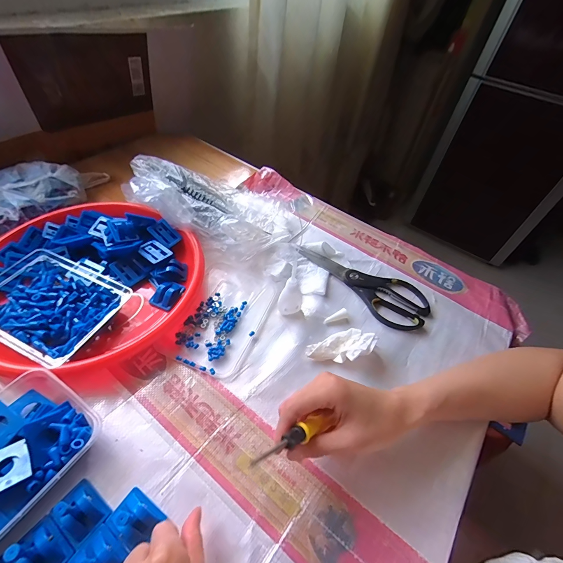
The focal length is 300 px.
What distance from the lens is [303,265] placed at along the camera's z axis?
1.634 ft

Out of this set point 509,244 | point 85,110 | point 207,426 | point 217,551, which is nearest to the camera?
point 217,551

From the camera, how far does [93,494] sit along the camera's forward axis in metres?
0.28

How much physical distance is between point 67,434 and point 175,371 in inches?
4.59

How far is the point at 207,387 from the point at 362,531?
0.696 ft

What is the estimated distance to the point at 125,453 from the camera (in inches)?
12.37

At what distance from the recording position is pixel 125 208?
506mm

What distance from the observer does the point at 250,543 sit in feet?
0.90

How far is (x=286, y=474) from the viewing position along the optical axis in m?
0.31

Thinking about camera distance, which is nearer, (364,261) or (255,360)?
(255,360)

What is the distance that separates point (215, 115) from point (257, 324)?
815mm

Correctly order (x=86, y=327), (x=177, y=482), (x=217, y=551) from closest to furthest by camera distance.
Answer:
1. (x=217, y=551)
2. (x=177, y=482)
3. (x=86, y=327)

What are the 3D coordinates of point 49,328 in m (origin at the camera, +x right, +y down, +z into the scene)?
(-0.281, 0.057, 0.365)

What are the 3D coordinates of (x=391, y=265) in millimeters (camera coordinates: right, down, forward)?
(192, -28, 527)

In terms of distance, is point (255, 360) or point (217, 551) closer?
point (217, 551)

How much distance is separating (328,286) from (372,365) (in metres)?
0.14

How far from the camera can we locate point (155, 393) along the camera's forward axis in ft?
1.16

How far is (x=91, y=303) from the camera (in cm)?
40.3

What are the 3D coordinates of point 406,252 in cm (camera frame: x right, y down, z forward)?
(23.0, -5.3, 55.4)

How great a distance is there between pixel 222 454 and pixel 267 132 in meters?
1.00

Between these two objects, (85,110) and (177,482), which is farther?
(85,110)

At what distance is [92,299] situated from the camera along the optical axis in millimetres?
405

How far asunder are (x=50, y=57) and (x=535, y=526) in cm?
165.7
